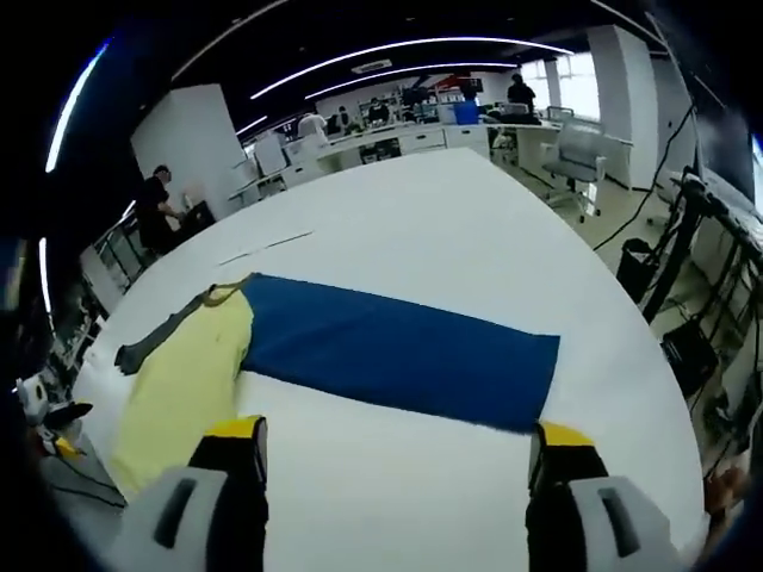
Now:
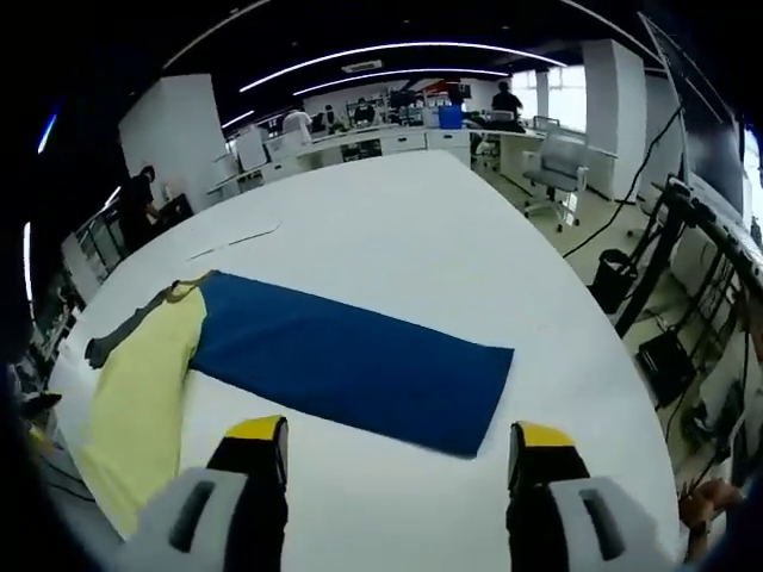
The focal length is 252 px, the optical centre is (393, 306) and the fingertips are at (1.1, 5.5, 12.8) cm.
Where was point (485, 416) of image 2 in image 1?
[539, 397]
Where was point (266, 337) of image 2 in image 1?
[320, 335]
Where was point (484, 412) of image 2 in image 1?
[537, 394]
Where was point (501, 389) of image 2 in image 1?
[552, 372]
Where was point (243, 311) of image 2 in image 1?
[291, 311]
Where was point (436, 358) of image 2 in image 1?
[489, 346]
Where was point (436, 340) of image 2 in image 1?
[486, 330]
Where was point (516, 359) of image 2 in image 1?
[562, 345]
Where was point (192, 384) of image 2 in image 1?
[246, 385]
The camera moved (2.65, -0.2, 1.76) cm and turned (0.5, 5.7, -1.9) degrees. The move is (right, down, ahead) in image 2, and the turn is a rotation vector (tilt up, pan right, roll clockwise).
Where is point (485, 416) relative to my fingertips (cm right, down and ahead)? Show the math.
Same point in image 1: (539, 397)
Lens distortion: too large to triangulate
Depth ≈ 15.6 cm
Right of the camera ≈ 6.4 cm
Down from the camera ≈ 7.7 cm
Offset = (right, down, depth) - fingertips = (6.4, 7.7, 15.6) - (1.1, 5.5, 12.8) = (5.3, 2.2, 2.8) cm
Between the fingers? no
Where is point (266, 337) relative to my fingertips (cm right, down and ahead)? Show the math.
Same point in image 1: (320, 335)
Lens distortion: too large to triangulate
Depth ≈ 24.0 cm
Right of the camera ≈ -13.4 cm
Down from the camera ≈ 3.3 cm
Offset = (right, down, depth) - fingertips = (-13.4, 3.3, 24.0) - (1.1, 5.5, 12.8) = (-14.5, -2.2, 11.2) cm
Between the fingers? no
